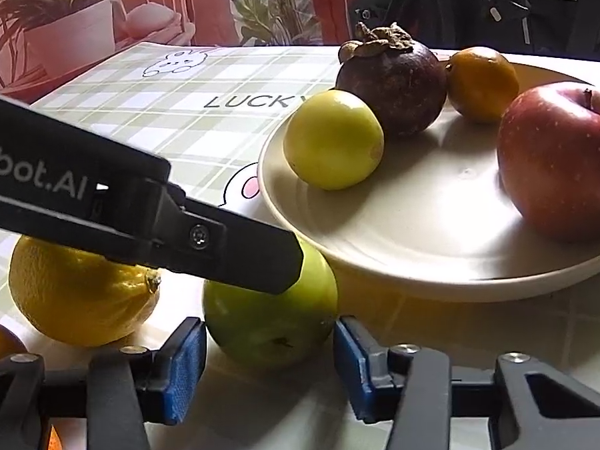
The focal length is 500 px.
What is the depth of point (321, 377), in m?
0.161
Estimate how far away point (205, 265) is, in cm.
11.3
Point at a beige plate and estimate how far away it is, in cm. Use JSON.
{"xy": [435, 224], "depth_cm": 20.8}
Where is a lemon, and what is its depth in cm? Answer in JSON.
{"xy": [83, 299], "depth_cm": 16.2}
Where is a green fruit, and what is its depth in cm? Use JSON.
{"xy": [268, 332], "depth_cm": 13.4}
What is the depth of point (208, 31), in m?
0.842
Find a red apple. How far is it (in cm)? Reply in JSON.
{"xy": [579, 155], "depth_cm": 14.4}
